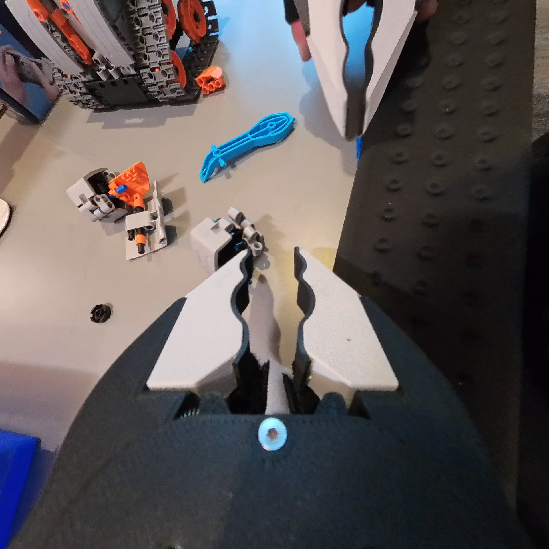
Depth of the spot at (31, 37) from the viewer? About 20.6 cm.
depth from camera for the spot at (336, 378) About 6.4 cm.
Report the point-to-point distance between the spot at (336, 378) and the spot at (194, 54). About 35.7 cm.
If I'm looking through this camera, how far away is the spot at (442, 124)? About 15.4 cm.
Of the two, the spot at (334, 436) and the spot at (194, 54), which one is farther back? The spot at (194, 54).
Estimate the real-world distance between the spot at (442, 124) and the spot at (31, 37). About 35.2 cm.
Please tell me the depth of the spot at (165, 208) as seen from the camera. About 21.7 cm.
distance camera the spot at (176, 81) About 22.6 cm.
